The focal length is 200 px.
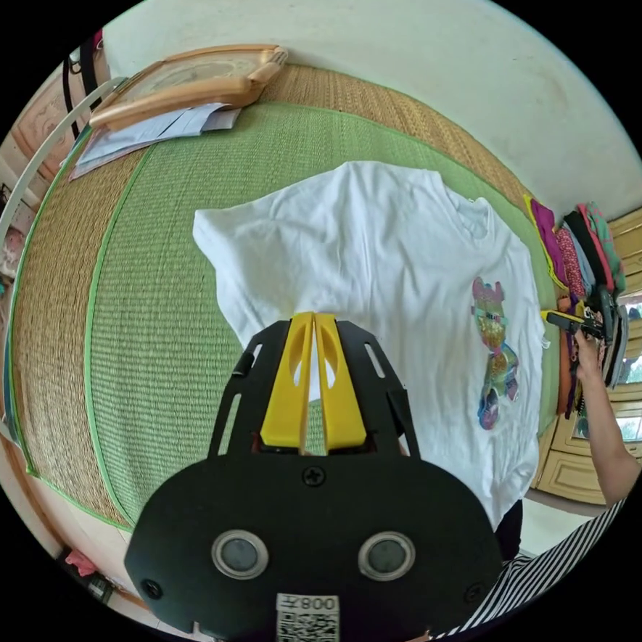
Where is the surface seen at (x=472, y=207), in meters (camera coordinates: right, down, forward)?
(0.295, -0.219, 0.298)

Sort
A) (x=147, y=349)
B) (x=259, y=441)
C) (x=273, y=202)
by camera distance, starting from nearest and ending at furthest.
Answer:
(x=259, y=441)
(x=147, y=349)
(x=273, y=202)

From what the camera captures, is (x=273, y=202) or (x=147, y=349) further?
(x=273, y=202)

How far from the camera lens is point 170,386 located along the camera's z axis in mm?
154

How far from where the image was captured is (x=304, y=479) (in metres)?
0.046

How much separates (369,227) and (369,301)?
8.9 centimetres

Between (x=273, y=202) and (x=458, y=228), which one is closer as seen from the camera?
(x=273, y=202)

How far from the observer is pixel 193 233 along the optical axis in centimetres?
17.3

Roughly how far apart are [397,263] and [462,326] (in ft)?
0.434

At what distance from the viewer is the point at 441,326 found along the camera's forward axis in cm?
23.6

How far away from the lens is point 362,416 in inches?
2.67

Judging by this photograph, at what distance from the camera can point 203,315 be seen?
0.560 feet

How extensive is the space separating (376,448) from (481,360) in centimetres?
29.7

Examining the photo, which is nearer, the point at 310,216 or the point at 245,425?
the point at 245,425

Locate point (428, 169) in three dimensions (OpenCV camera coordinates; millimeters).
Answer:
(195, -271, 280)

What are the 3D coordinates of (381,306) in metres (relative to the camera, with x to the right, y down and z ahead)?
(0.064, -0.016, 0.214)

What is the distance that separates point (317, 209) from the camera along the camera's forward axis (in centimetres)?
20.9

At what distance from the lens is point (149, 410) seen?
0.473 ft

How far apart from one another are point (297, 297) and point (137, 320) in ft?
0.536

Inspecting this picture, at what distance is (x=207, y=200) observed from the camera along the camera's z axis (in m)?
0.182

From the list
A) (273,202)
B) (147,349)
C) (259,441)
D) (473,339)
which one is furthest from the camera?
(473,339)

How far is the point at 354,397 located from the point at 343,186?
242mm

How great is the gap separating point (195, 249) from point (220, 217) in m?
0.040
